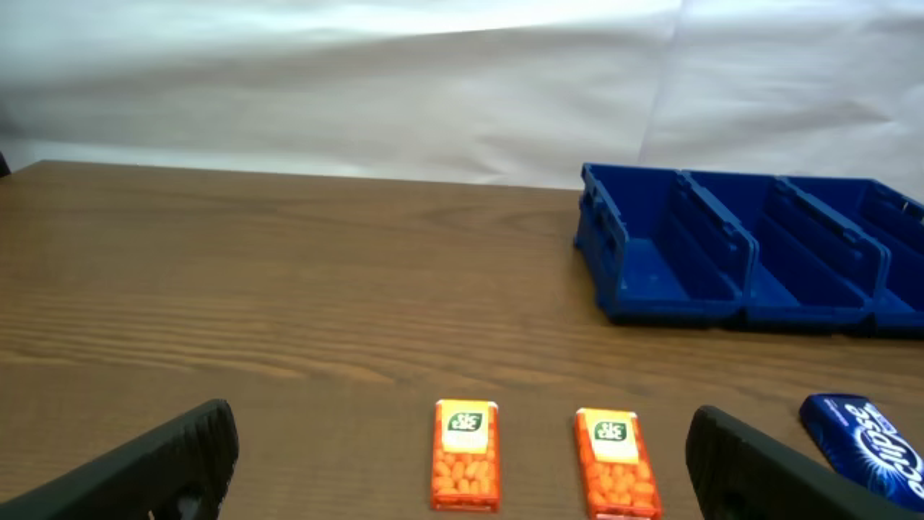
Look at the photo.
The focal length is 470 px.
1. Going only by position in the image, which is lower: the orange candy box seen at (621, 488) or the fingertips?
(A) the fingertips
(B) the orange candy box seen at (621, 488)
B
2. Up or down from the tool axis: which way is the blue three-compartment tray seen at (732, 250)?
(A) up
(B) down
B
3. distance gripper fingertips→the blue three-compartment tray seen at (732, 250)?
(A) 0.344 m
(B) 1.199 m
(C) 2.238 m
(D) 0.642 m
A
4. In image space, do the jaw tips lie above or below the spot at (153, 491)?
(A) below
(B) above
B
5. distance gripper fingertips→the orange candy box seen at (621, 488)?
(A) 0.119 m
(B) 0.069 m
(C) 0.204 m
C
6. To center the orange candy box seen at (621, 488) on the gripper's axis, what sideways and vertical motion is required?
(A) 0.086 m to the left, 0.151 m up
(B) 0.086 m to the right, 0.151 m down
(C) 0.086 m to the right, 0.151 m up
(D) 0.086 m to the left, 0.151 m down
B
